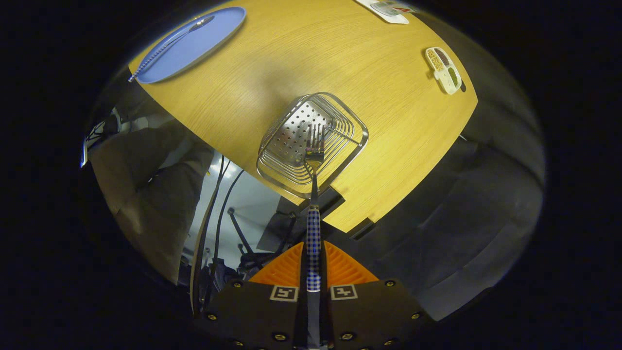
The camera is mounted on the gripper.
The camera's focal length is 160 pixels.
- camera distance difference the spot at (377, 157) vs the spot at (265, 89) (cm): 9.3
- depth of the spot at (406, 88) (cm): 20.8
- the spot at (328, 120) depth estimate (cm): 22.0
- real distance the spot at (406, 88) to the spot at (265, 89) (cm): 24.8
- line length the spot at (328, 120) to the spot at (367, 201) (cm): 21.1
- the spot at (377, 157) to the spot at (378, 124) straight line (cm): 7.1
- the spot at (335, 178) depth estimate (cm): 26.7
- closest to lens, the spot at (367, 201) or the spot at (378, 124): spot at (378, 124)
